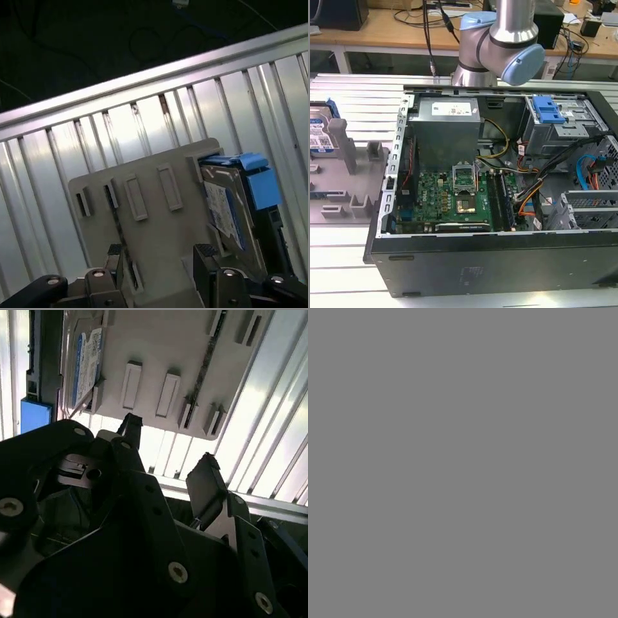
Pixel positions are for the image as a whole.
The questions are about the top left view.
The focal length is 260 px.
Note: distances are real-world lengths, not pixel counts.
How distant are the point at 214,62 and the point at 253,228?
9.69 inches

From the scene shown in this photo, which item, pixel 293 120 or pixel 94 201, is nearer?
pixel 94 201

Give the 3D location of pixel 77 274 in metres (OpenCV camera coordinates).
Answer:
(-0.102, 0.163, 0.335)

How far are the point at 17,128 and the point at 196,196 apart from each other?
0.842 ft

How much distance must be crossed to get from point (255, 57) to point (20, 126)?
1.100 feet

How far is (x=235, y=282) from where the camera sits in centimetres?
10.4

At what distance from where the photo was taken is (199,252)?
0.472 feet

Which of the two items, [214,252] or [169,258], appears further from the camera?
[169,258]

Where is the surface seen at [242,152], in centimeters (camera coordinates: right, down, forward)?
(12.1, -0.1, 35.4)

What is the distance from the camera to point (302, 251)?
1.167 ft

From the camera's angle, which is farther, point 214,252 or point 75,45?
point 75,45

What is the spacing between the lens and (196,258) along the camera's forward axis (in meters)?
0.15

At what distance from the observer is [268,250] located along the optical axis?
19.5cm

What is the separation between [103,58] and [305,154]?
1034mm

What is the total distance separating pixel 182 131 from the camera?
34.9cm

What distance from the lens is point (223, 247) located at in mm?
307

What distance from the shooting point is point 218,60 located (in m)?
0.36
